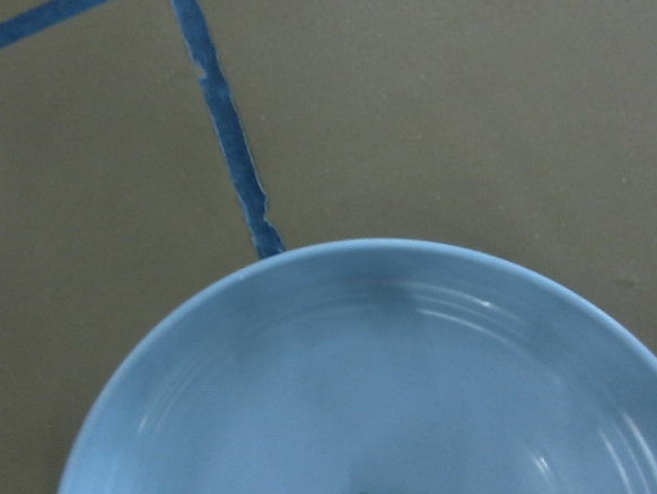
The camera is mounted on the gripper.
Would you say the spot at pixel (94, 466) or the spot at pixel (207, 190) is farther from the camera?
spot at pixel (207, 190)
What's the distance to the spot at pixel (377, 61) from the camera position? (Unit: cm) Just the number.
18.2
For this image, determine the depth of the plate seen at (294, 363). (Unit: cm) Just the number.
17.2
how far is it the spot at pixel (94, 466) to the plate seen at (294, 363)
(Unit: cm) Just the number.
6.9
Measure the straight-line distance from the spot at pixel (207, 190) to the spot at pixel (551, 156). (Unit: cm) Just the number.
11.8
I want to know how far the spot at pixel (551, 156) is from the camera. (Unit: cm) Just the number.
17.4
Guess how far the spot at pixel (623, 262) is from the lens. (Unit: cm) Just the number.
16.8
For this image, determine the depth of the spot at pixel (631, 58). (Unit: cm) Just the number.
17.3
